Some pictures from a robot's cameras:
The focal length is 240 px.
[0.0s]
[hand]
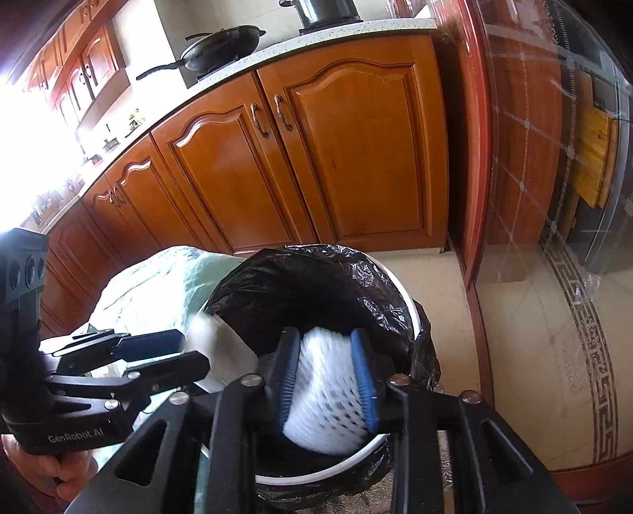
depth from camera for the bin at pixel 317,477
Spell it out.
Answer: Ten centimetres
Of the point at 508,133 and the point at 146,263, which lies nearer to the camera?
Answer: The point at 508,133
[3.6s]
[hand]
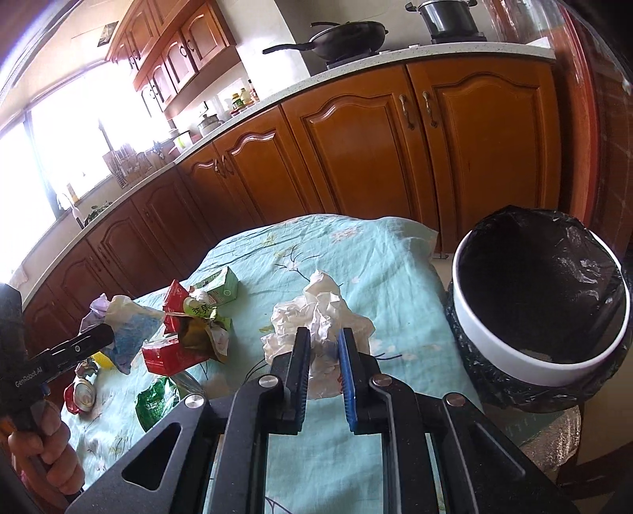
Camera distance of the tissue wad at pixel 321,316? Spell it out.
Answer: Thirteen centimetres
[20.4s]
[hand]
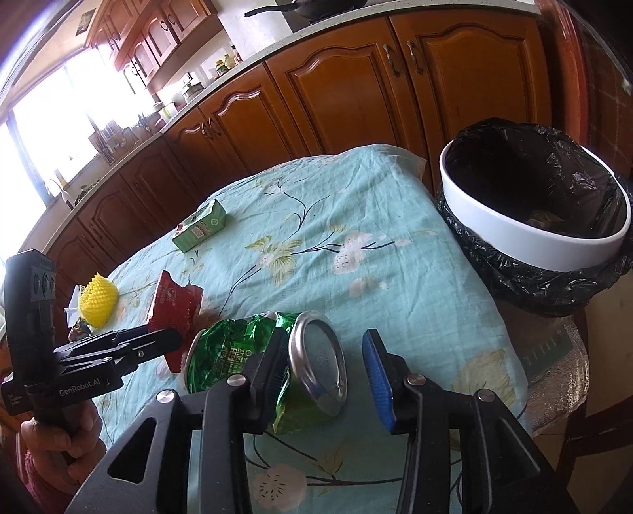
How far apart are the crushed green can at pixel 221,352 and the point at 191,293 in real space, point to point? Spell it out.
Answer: Ten centimetres
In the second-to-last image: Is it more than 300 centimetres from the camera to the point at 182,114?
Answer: No
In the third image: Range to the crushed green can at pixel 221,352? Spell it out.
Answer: Fourteen centimetres
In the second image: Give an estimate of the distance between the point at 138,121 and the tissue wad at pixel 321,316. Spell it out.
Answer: Two hundred twenty-six centimetres
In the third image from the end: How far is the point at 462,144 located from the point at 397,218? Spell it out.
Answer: Thirty-two centimetres
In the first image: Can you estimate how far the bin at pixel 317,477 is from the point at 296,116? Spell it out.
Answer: Seventy centimetres
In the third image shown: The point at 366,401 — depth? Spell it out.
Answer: Eleven centimetres
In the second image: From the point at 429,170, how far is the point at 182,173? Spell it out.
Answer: One hundred thirty-five centimetres
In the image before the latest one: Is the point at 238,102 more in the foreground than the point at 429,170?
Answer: No
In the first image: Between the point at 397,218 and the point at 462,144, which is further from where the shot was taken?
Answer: The point at 397,218
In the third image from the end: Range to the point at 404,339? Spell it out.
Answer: Eighteen centimetres
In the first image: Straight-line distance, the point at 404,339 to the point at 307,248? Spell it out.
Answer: Twelve centimetres
